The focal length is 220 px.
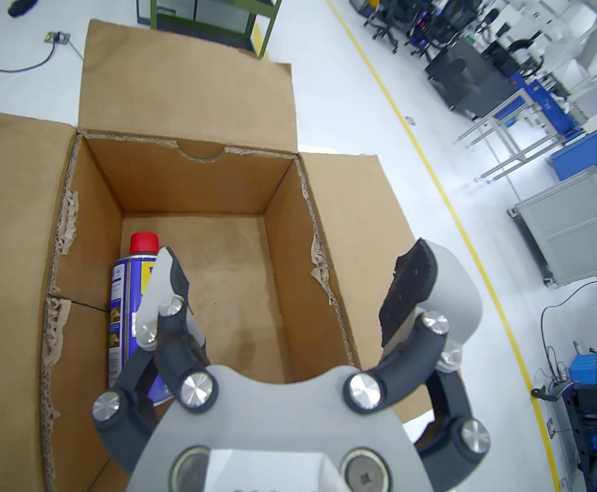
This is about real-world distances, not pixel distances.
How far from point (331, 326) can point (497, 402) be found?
1867 mm

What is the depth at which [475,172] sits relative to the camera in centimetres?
247.7

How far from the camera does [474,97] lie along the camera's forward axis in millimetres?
2816

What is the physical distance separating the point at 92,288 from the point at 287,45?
258.7 cm

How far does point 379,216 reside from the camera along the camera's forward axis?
279mm

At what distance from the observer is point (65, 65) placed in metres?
1.063

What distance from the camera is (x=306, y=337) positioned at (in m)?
0.279

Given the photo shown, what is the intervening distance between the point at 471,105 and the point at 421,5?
1.644 meters

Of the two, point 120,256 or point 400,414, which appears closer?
point 400,414

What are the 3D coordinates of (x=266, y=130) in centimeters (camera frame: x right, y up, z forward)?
(-2.5, 13.3, 27.2)

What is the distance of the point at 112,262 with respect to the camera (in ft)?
0.880

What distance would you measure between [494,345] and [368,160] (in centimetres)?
191.6

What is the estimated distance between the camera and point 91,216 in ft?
0.706

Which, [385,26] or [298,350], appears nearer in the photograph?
[298,350]

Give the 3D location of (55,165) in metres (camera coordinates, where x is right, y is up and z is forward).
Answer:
(-0.193, 0.062, 0.176)

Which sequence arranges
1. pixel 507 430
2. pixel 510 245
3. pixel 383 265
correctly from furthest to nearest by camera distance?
pixel 510 245 → pixel 507 430 → pixel 383 265

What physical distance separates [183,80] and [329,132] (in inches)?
63.65

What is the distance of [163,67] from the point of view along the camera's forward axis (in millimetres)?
234

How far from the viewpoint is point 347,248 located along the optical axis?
0.814 ft

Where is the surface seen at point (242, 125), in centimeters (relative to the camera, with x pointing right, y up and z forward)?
(-5.3, 13.4, 26.1)

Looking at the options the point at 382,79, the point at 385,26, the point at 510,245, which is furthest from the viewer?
the point at 385,26

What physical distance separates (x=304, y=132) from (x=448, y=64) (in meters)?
3.208
